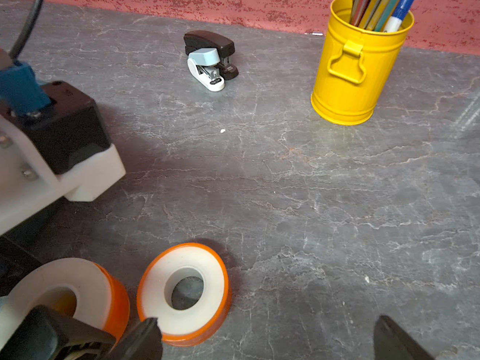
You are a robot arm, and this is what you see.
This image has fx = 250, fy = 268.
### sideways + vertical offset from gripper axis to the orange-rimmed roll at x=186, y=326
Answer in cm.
left: 5.8 centimeters and down: 7.5 centimeters

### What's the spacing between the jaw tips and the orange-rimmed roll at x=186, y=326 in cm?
11.1 centimeters

